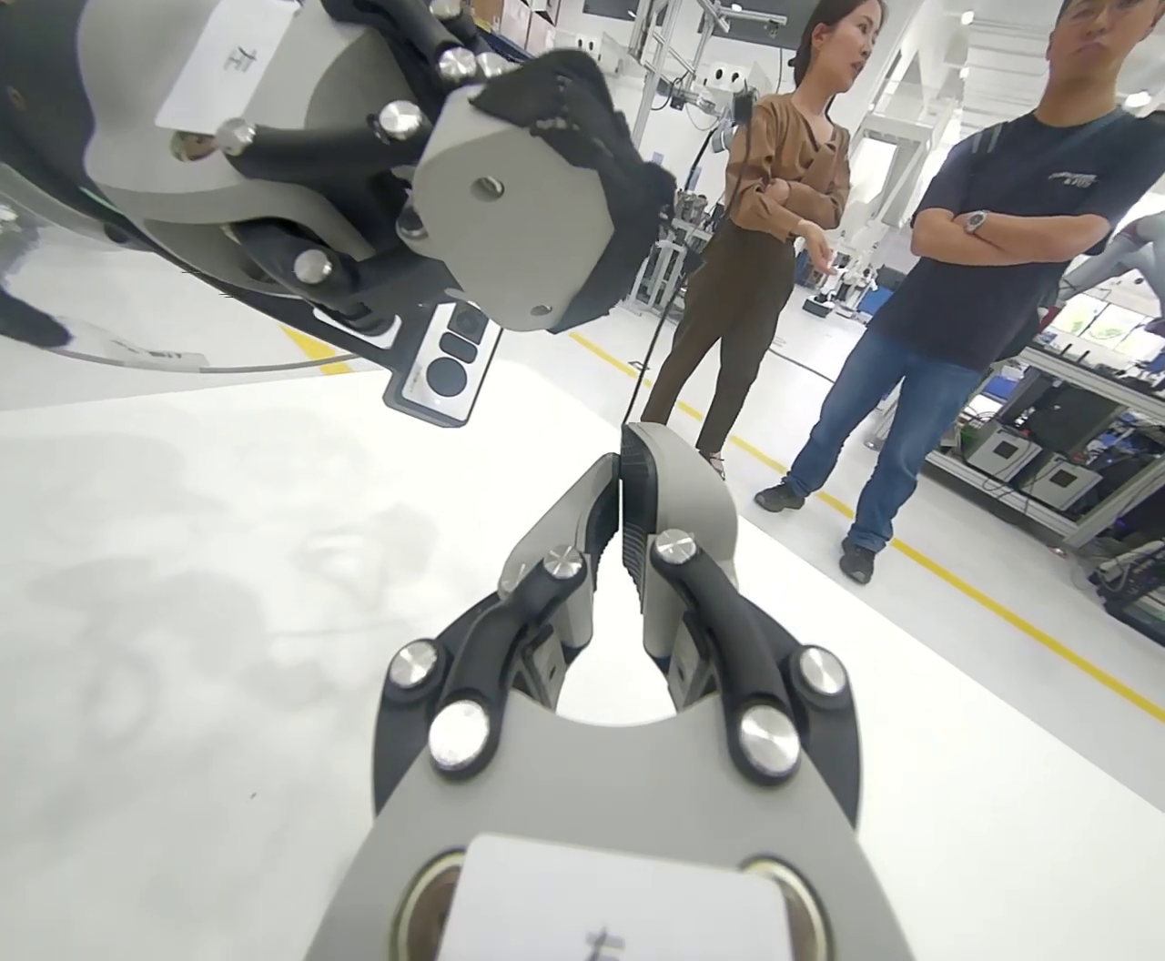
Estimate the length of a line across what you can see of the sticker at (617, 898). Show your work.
Physical size ≈ 3.6 cm
Edge pixels: (453, 898), (784, 898)
Size in pixels = 784 - 453 = 331 px
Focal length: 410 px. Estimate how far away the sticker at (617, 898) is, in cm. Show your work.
Distance from the camera = focal length · physical size / size in pixels = 410 · 3.6 / 331 = 4.5 cm
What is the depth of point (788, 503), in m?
1.740
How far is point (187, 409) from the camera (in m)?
0.311
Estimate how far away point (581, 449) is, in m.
0.460
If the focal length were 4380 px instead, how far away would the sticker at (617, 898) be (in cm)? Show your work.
Distance from the camera = focal length · physical size / size in pixels = 4380 · 3.6 / 331 = 47.6 cm
